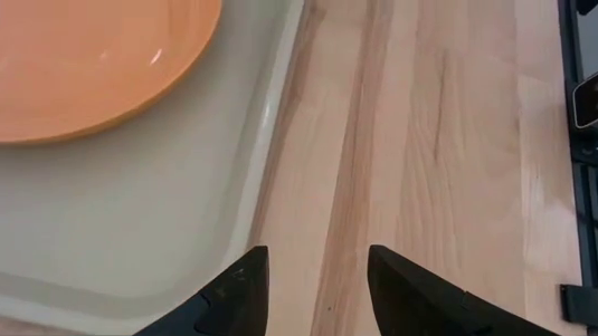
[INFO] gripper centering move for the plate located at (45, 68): Left: 0.180 meters; up: 0.060 meters.
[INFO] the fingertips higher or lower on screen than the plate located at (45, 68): Lower.
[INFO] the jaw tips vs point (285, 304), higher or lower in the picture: Higher.
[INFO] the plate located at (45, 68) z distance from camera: 0.252 meters.
